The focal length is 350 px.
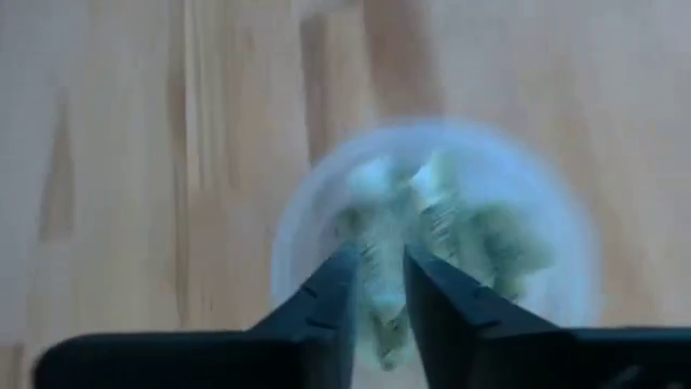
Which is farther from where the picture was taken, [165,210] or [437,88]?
[165,210]

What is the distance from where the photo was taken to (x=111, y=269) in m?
0.245

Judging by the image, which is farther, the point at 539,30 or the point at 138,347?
the point at 539,30

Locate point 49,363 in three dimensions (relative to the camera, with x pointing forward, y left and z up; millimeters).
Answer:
(36, 31, -17)

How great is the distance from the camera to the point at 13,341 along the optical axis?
0.251 metres

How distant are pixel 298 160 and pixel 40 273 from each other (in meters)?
0.213

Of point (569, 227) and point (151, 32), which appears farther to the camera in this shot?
point (151, 32)

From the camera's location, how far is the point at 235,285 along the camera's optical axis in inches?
8.89

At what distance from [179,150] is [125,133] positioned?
0.164 ft

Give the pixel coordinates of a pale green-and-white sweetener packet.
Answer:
(380, 283)

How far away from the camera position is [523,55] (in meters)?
0.214

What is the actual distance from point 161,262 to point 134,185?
0.061m

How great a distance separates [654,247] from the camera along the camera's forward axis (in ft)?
0.606

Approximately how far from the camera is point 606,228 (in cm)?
19.0

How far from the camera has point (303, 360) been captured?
1.45 inches

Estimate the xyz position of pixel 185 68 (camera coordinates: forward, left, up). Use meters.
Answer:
(0.259, 0.125, 0.095)

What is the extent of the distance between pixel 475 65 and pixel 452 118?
0.122 ft

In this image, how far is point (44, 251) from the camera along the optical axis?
25.8 cm
